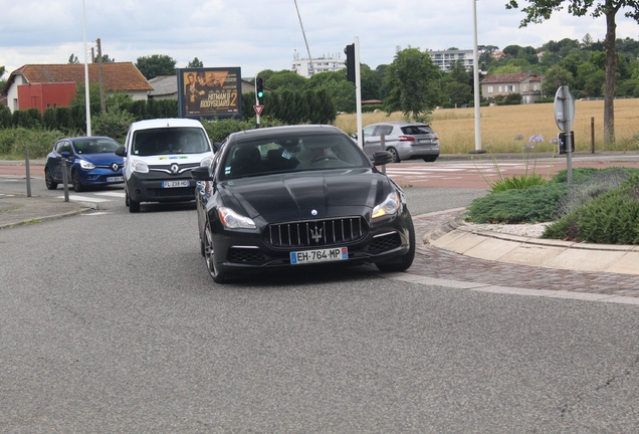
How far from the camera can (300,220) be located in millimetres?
8641

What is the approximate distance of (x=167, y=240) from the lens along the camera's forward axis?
44.5 ft

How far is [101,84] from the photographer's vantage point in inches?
2537

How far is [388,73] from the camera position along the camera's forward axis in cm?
4578

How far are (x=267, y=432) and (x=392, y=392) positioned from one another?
2.86ft

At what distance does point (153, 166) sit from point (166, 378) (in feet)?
44.1

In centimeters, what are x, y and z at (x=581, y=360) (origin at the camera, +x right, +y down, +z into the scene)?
(154, 84, 571)

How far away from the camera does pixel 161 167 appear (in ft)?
61.8

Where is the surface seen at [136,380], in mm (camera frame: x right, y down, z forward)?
(-1074, 957, 5707)

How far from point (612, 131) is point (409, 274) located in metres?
29.1

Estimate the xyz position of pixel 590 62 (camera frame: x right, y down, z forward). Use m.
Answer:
(10.06, -5.73, 36.19)

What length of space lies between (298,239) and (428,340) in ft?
8.27

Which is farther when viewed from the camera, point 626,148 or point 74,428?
point 626,148

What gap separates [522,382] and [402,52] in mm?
40583

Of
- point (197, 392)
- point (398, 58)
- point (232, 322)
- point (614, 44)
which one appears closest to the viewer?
point (197, 392)

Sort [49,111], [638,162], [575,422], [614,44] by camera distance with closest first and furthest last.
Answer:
[575,422], [638,162], [614,44], [49,111]

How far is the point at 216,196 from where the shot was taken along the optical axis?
938 centimetres

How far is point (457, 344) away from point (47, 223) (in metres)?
12.6

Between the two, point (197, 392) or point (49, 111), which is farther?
point (49, 111)

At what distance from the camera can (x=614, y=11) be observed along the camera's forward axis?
34.2 meters

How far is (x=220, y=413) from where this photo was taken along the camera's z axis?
493 centimetres

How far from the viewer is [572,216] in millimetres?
10234

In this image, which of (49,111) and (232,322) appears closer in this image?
(232,322)
